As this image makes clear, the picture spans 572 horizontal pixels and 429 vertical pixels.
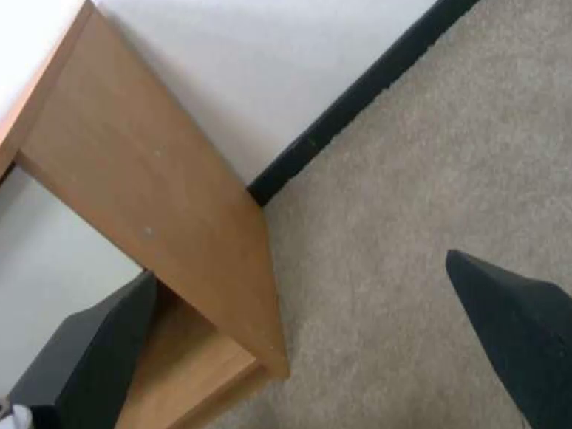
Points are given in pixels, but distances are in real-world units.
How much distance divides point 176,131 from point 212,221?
13.5cm

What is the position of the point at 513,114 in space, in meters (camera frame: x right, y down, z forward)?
(0.336, -0.111, 0.544)

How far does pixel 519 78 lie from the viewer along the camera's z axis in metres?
0.565

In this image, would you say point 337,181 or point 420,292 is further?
point 337,181

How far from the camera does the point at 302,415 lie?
521mm

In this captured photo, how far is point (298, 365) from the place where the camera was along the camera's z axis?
565 millimetres

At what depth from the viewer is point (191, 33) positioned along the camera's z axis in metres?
0.618

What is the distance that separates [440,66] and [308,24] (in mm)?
247

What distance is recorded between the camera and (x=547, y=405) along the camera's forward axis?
0.264ft

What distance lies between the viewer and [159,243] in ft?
1.404

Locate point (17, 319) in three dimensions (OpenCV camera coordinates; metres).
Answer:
(-0.310, 0.091, 0.399)

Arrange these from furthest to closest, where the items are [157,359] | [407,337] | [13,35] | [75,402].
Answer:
[157,359] → [13,35] → [407,337] → [75,402]

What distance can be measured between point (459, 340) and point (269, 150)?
0.454 m

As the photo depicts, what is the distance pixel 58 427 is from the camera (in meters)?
0.069

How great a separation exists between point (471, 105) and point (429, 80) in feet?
0.334

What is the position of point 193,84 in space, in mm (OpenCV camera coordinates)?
(-168, -178, 660)

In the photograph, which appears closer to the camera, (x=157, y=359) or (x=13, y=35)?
(x=13, y=35)

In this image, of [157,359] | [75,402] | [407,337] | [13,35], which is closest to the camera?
[75,402]

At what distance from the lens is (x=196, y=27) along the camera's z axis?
0.615 meters

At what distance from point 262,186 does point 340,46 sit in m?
0.264

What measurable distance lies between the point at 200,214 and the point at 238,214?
0.433 feet

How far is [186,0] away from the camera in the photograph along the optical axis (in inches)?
23.30

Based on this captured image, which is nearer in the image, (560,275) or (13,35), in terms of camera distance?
(560,275)
